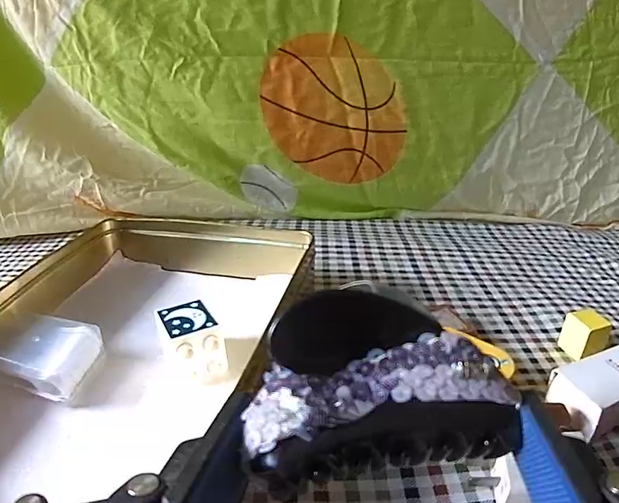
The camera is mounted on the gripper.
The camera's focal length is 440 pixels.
Q: Taking depth into account, what's the distance between pixel <319, 429> and pixel <83, 484>?
a: 3.5in b: 5.8in c: 9.7in
A: b
Q: Is pixel <54, 89> farther from the camera than pixel <319, 429>?
a: No b: Yes
A: b
Q: checking depth order, pixel <99, 455> or pixel <407, 60> nearer the camera?
a: pixel <99, 455> b: pixel <407, 60>
A: a
